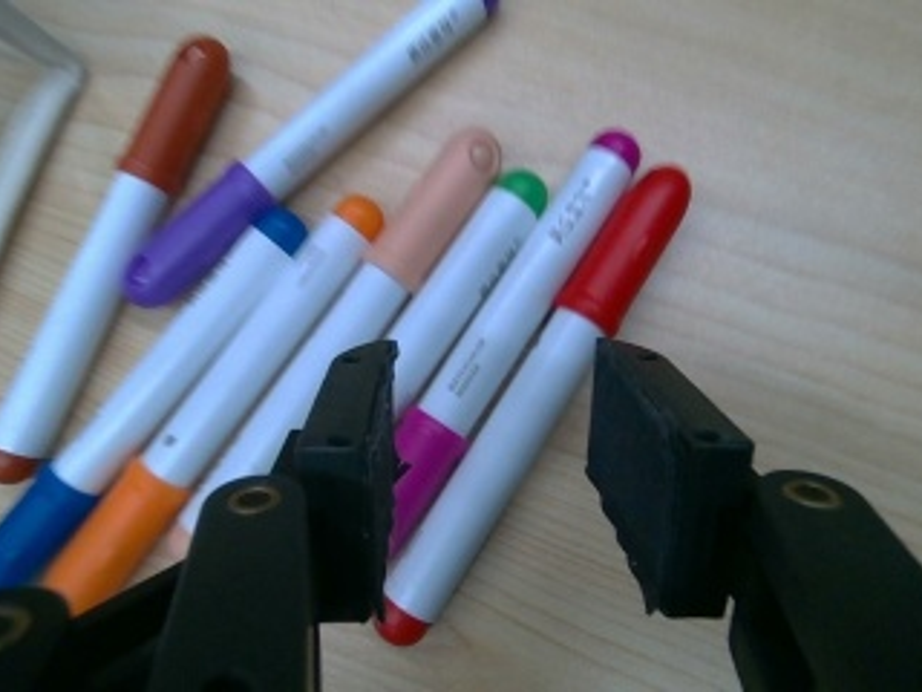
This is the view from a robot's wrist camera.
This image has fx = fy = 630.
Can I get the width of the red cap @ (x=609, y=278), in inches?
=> 0.6 inches
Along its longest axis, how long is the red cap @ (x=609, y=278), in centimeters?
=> 4.4 centimeters
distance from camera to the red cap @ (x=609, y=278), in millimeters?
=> 155 millimeters
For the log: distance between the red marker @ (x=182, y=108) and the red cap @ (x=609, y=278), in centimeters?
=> 12.6 centimeters
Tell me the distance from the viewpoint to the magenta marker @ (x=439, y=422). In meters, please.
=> 0.153 meters
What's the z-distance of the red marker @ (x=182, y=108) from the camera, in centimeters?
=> 17.5 centimeters
